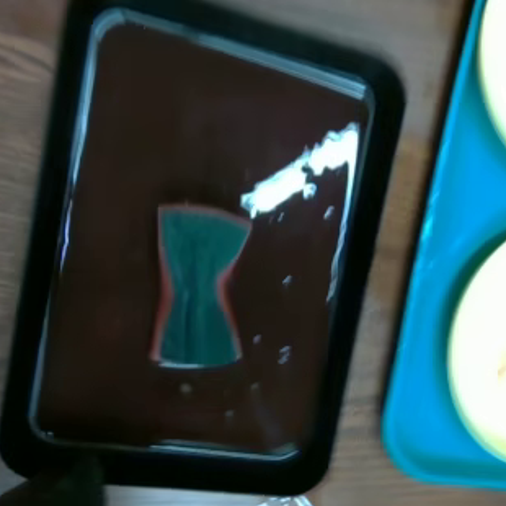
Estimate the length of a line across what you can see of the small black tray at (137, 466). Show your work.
Actual size ≈ 19.9 cm
Opposite edges: (33, 225), (366, 280)
Apparent size = √((366 − 33)² + (280 − 225)²) = 338 px
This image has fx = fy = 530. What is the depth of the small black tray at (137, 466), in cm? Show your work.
Distance = focal length × actual size / apparent size = 530 × 19.9 / 338 = 31.2 cm
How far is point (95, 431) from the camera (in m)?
0.323
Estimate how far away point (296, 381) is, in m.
0.354
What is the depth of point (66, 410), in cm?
31.7
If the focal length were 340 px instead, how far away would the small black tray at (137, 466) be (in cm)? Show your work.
Distance = focal length × actual size / apparent size = 340 × 19.9 / 338 = 20.0 cm
